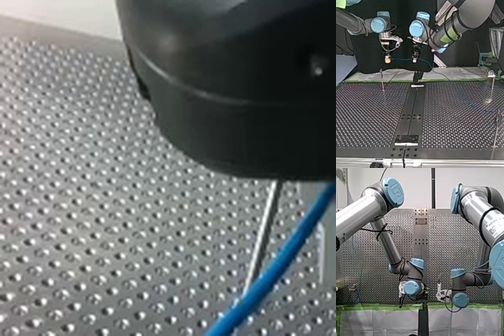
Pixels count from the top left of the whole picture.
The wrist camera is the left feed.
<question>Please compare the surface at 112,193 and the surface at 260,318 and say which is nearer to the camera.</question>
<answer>the surface at 260,318</answer>
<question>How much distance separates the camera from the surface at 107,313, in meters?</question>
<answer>approximately 0.46 m</answer>
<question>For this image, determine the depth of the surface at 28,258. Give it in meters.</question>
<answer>approximately 0.49 m</answer>
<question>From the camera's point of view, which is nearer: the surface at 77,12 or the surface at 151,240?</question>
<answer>the surface at 151,240</answer>
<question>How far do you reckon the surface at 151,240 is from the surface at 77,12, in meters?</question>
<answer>approximately 0.90 m</answer>
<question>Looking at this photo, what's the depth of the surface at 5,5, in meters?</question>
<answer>approximately 1.36 m</answer>
